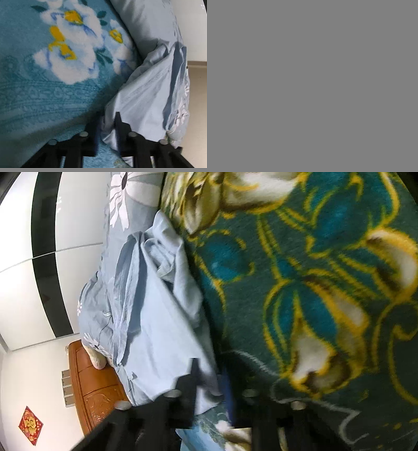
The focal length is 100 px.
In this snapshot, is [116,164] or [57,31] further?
[116,164]

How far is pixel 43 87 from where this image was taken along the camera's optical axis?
85mm

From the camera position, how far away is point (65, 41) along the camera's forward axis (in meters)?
0.099

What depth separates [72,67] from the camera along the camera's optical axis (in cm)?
10.6

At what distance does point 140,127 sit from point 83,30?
181mm

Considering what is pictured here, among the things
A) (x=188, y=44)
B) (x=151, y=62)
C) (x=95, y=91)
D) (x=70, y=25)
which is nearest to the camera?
(x=70, y=25)

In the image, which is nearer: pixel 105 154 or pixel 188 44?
pixel 105 154

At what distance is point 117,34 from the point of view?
0.152 metres

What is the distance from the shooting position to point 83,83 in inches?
4.57

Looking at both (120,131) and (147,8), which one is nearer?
(120,131)

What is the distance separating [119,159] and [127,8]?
0.921 ft

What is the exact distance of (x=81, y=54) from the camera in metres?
0.114

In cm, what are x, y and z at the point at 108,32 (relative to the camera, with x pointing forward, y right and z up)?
(13.9, 0.6, 7.7)

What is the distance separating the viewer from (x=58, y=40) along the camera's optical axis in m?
0.094

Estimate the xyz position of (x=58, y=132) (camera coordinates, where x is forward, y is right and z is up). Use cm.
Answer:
(9.4, -4.8, -5.1)

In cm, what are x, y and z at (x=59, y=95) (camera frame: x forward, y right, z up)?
(9.7, -4.4, -1.2)

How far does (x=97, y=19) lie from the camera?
12.5 cm

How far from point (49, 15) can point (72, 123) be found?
0.124 meters

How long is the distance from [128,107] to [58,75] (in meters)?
0.107

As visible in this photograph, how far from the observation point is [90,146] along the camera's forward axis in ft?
0.224

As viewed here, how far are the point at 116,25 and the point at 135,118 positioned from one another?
16.0cm

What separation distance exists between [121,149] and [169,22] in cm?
52.1

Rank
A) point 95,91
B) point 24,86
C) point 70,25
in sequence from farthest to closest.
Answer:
1. point 95,91
2. point 70,25
3. point 24,86
